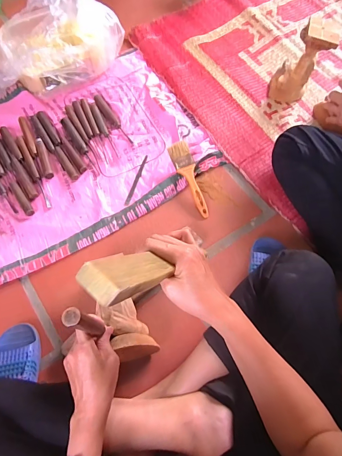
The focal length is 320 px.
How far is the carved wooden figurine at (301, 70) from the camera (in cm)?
76.9
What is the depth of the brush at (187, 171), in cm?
71.9
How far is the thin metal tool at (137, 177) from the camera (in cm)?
74.5
